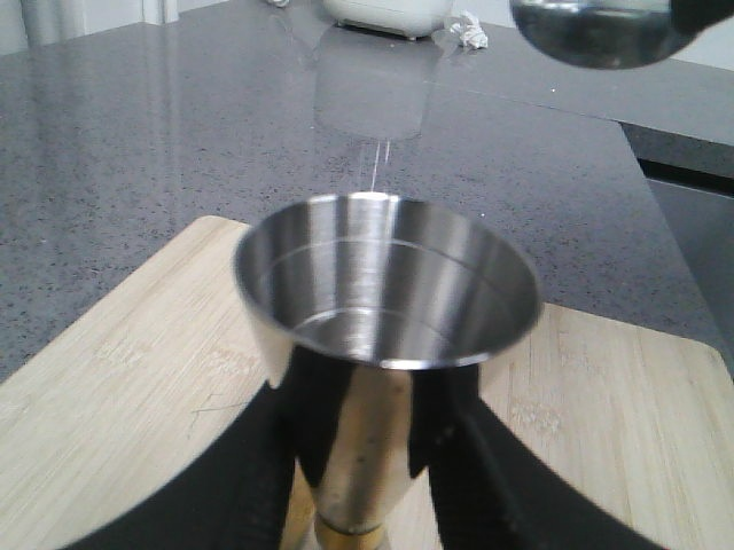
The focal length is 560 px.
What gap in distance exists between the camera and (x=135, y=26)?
0.691 m

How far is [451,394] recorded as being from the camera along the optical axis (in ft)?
0.250

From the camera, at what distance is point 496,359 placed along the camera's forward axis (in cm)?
7.3

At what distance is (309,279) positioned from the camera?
0.110 m

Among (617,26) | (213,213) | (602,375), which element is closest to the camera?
(617,26)

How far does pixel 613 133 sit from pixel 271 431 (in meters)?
0.642

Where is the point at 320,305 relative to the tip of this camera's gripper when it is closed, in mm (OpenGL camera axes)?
(-9, 22, 3)

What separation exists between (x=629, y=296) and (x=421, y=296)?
0.277m

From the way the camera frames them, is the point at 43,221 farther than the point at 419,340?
Yes

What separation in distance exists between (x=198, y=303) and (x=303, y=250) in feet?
0.494

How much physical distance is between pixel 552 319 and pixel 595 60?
18.5cm

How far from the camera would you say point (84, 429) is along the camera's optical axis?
0.182 metres

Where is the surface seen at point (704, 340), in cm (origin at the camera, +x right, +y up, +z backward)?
(18.7, -4.9, -31.7)

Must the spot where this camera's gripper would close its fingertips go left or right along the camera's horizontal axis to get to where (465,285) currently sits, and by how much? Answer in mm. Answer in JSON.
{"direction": "right", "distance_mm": 18}

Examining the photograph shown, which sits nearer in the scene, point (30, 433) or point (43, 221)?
point (30, 433)

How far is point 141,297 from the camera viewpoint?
0.240m

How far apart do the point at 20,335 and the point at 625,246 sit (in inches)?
14.44

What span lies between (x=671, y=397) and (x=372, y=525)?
0.619 ft

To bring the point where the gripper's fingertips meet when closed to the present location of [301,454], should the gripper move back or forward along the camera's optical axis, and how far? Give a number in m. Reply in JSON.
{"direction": "back", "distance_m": 0.022}

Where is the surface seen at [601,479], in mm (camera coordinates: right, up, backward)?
(83, -80, -202)

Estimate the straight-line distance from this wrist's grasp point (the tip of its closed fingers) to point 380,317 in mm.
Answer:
20

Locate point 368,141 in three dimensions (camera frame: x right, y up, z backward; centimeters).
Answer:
(0.1, 9.7, -49.7)

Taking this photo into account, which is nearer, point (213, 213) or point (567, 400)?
point (567, 400)

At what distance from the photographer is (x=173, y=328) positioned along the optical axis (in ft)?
0.748

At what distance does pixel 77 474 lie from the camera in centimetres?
16.9

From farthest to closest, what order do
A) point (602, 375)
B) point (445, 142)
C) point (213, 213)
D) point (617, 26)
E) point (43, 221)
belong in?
1. point (445, 142)
2. point (213, 213)
3. point (43, 221)
4. point (602, 375)
5. point (617, 26)

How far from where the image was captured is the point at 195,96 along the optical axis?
0.520m
